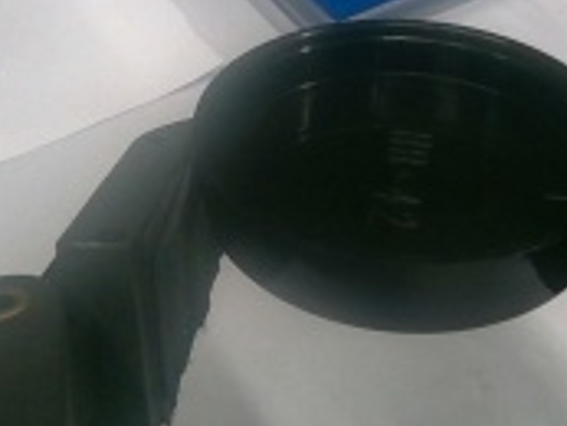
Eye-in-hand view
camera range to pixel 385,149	10cm.
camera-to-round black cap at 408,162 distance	9cm.
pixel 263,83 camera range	10cm.
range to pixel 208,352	16cm.
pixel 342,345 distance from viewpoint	17cm.
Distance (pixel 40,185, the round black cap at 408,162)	12cm.
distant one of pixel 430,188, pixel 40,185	Pixel 40,185.
